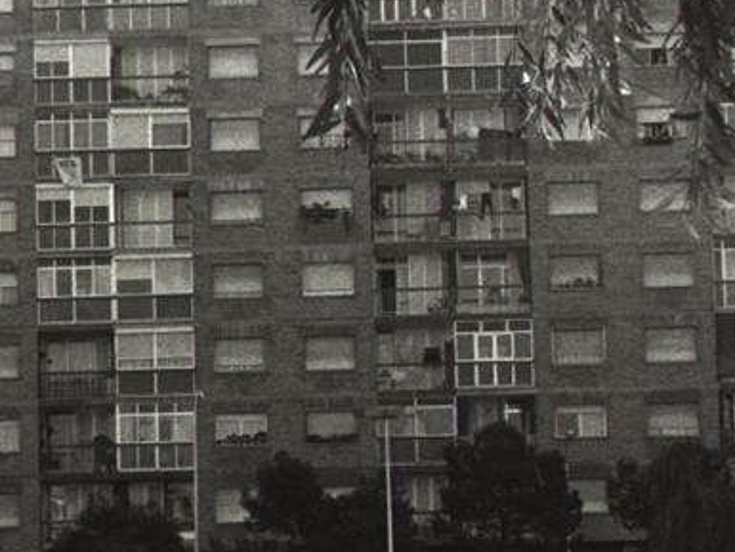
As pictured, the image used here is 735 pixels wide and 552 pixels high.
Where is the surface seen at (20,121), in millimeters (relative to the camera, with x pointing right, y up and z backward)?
(-10857, 4835, -75590)

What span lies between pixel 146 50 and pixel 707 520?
2325 cm

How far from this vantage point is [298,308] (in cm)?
7535

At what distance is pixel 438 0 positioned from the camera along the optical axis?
799 cm

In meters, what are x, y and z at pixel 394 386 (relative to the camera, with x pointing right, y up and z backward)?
(0.83, -3.45, -75.56)

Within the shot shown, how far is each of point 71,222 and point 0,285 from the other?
298cm

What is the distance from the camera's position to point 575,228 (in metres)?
76.5

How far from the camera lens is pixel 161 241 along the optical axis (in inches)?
2967

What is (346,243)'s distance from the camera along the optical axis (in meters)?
75.6

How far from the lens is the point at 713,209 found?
739 cm

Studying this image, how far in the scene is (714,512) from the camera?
220 feet

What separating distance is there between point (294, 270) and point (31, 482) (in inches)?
414

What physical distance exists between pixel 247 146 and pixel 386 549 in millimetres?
13933

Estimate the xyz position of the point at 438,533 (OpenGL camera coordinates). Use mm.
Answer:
(2129, -7763, -72896)

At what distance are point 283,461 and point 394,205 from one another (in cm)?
1066

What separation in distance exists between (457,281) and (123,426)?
1142 cm

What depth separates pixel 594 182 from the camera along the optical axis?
3015 inches

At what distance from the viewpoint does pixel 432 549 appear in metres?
73.1
